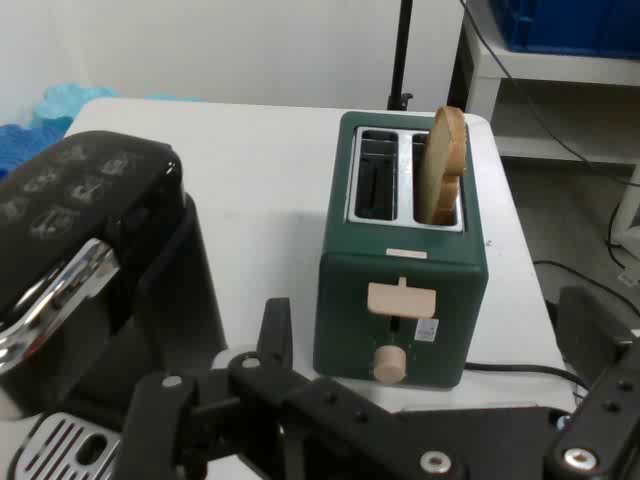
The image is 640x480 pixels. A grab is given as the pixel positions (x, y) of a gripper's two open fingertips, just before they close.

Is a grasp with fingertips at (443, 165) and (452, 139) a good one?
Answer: No

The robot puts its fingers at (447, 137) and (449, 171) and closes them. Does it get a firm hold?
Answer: No

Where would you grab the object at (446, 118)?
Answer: [[424, 151], [471, 153]]

